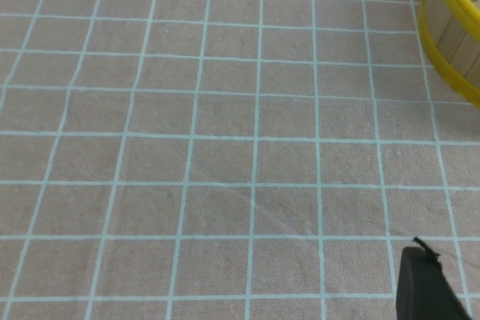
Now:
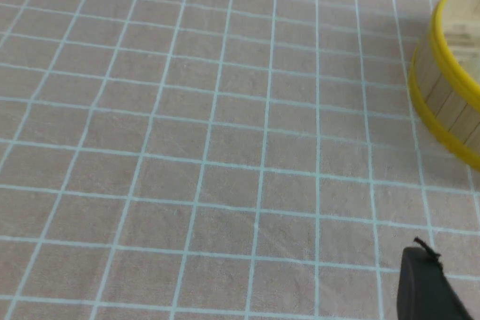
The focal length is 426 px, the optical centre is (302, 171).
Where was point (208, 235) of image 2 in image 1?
[201, 216]
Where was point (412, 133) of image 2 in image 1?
[423, 82]
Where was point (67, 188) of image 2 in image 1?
[50, 178]
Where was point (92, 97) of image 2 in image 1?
[69, 75]
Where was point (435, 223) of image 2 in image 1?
[452, 182]
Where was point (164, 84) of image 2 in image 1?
[145, 53]
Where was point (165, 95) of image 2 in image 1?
[146, 65]
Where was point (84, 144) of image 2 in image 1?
[64, 129]
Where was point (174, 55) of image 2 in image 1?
[154, 19]
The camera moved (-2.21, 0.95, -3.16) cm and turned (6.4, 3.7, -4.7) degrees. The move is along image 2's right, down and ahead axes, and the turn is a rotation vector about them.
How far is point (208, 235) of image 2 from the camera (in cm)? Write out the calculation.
In image 1: (201, 216)
Lens distortion: small
Corrected for the turn = (201, 216) rotated by (-6.4, -3.7, 4.7) degrees = (164, 256)
Parallax in x = 164 − 208 = -44 px
Pixels from centre = 164 − 302 = -138 px
Depth = (focal length × move right − pixels from centre × move ahead) ÷ parallax = (426 × (-2.21) − (-138) × (-3.16)) ÷ (-44) = (-941.46 − 436.08) ÷ (-44) = -1377.54 ÷ (-44) = 31.3 cm
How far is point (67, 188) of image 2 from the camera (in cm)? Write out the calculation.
In image 1: (50, 178)
Lens distortion: small
Corrected for the turn = (50, 178) rotated by (-6.4, -3.7, 4.7) degrees = (8, 204)
Parallax in x = 8 − 67 = -59 px
Pixels from centre = 8 − 302 = -294 px
Depth = (focal length × move right − pixels from centre × move ahead) ÷ parallax = (426 × (-2.21) − (-294) × (-3.16)) ÷ (-59) = (-941.46 − 929.04) ÷ (-59) = -1870.5 ÷ (-59) = 31.7 cm
